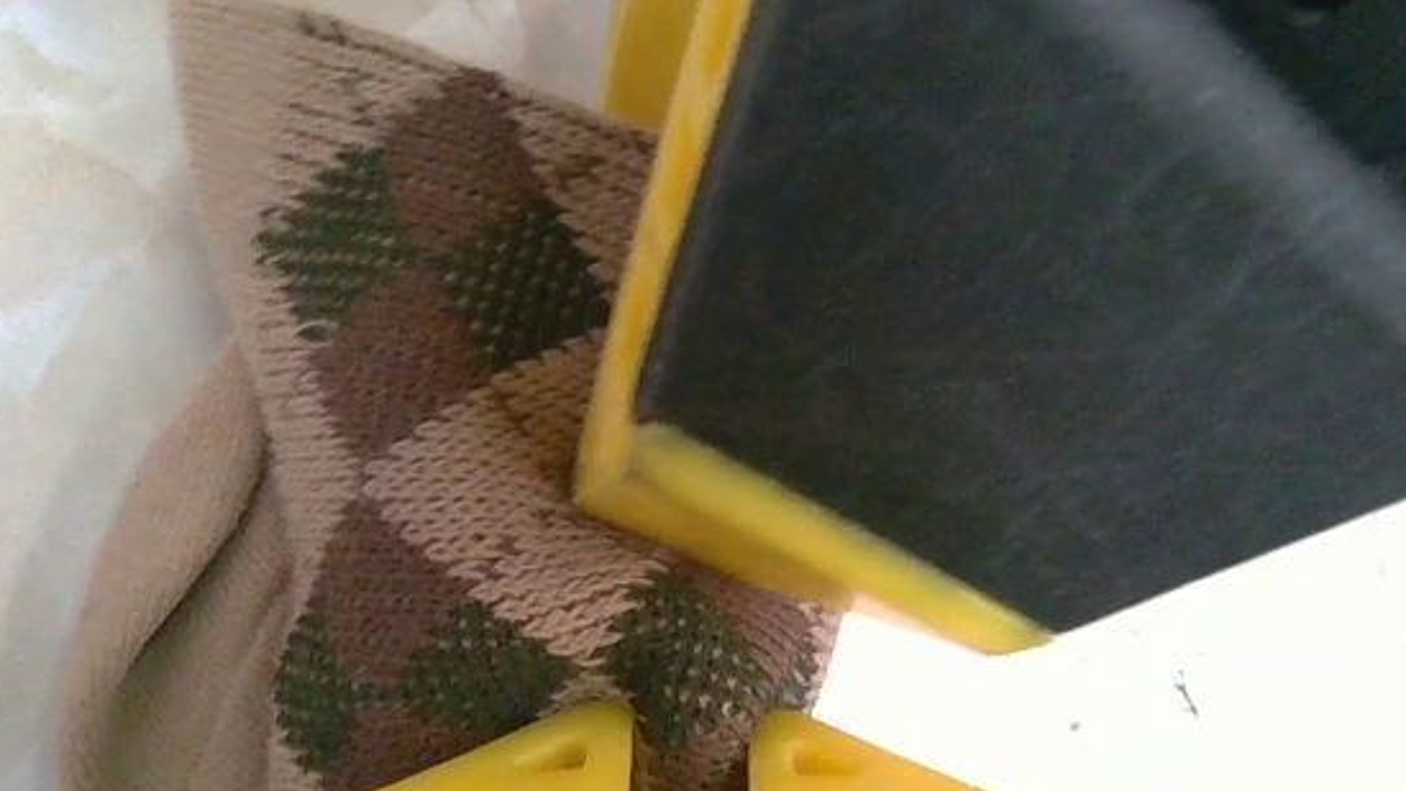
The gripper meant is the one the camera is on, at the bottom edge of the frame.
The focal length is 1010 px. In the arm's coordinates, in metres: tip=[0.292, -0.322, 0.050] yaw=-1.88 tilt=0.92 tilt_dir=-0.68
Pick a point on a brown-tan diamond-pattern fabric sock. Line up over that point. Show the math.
Brown-tan diamond-pattern fabric sock: pixel (354, 584)
Where the gripper would land: (691, 762)
Gap right in the image ≈ -0.031 m
Gap up in the image ≈ 0.015 m
Image right, in the arm's axes = (cos(yaw), sin(yaw)) = (cos(-1.88), sin(-1.88)) = (-0.304, -0.953)
Image up, in the arm's axes = (-sin(yaw), cos(yaw)) = (0.953, -0.304)
Move = gap right * image right + gap up * image up = -0.031 * (-0.304, -0.953) + 0.015 * (0.953, -0.304) = (0.024, 0.025) m
New position = tip + move = (0.292, -0.322) + (0.024, 0.025) = (0.316, -0.297) m
Distance to move = sqrt(0.024^2 + 0.025^2) = 0.035 m
Already lined up (within 0.02 m)? 0.035 >= 0.02, so no
